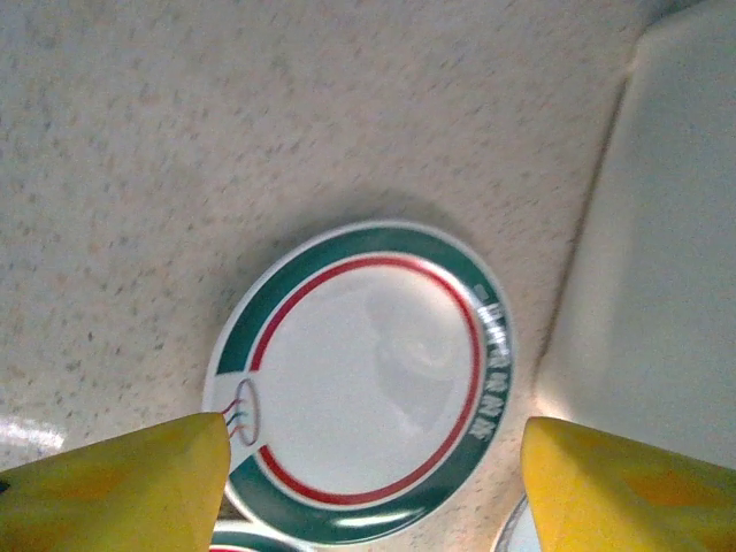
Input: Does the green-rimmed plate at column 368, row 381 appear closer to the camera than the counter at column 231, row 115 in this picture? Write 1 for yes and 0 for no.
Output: 0
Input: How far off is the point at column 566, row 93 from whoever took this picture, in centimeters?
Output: 27.6 centimeters
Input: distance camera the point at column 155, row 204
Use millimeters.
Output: 198 millimeters
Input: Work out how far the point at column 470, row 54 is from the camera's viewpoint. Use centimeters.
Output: 24.6 centimeters
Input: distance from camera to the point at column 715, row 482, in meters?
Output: 0.063 meters
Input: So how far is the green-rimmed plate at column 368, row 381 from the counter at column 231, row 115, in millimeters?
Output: 156 millimeters
